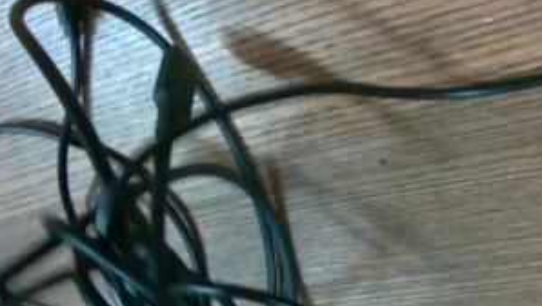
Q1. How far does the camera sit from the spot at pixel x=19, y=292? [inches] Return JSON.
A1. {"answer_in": 10.6}

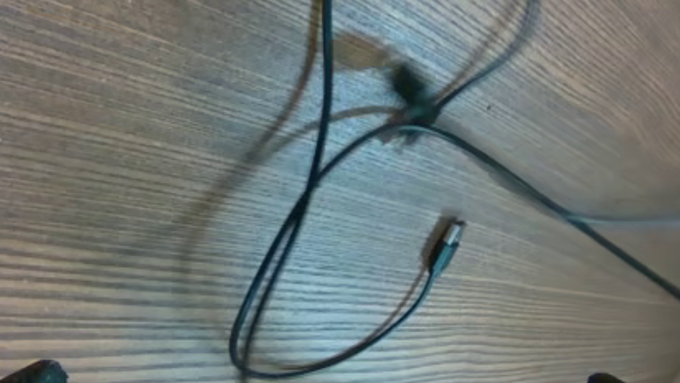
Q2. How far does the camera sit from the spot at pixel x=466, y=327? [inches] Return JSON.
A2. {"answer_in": 14.2}

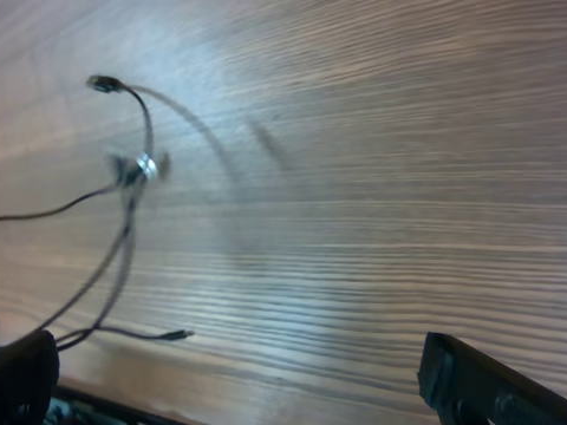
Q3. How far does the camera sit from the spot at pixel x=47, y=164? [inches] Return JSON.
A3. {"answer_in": 16.6}

